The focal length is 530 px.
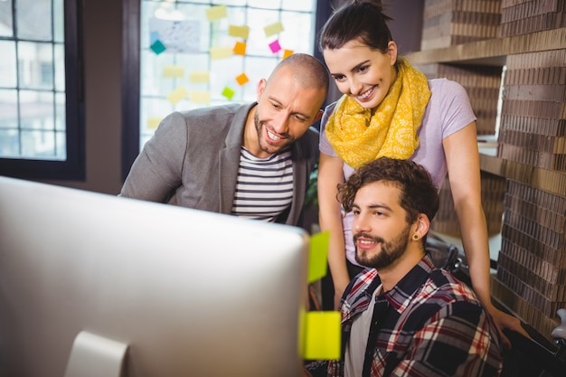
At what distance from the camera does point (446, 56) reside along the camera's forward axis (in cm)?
220

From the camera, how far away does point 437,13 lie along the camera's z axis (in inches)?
98.5

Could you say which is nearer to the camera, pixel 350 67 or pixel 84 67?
pixel 350 67

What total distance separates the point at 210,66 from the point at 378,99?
2396mm

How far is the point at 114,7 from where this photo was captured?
3.38 meters

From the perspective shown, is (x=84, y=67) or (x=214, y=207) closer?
(x=214, y=207)

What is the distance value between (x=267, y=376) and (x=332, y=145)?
93cm

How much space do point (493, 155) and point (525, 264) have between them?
44cm

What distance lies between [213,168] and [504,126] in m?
0.98

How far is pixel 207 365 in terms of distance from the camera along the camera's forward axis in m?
0.68

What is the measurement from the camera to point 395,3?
3340mm

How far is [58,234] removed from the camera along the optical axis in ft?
2.34

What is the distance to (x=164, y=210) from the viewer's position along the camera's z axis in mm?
670

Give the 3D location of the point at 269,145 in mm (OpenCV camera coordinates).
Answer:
(-36, -119, 1453)

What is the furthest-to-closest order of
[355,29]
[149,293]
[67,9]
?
[67,9] → [355,29] → [149,293]

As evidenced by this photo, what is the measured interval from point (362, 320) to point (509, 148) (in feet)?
2.88

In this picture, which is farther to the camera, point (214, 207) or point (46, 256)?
point (214, 207)

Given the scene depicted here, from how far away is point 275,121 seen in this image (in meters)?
1.41

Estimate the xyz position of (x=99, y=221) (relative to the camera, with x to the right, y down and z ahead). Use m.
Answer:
(-0.24, 0.04, 0.69)

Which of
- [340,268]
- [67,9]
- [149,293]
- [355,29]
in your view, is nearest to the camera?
[149,293]

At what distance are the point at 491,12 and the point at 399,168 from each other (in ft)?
4.50

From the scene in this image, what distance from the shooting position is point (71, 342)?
735mm

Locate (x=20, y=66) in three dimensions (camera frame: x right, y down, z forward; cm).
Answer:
(-174, -81, 350)
